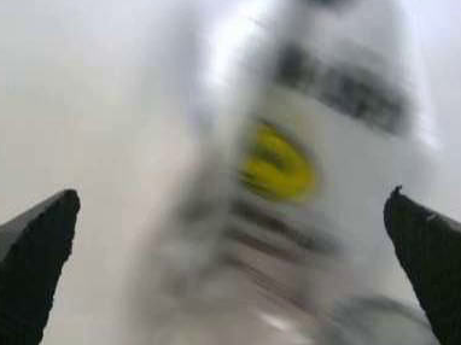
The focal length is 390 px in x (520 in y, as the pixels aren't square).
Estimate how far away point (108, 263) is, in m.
0.489
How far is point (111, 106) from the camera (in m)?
0.408
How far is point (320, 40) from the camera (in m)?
0.404
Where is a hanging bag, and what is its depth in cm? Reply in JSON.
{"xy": [297, 167], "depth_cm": 44.7}
